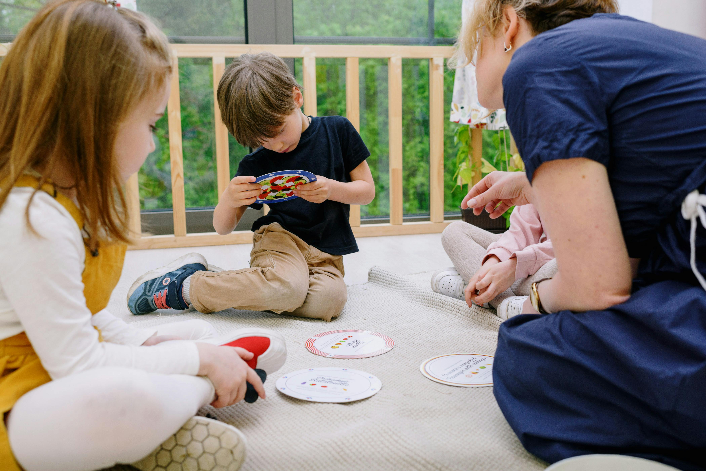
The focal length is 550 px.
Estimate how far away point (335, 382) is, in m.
0.880
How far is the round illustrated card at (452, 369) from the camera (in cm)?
94.2
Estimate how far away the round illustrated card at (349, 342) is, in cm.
108.3
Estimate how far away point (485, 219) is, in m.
2.387
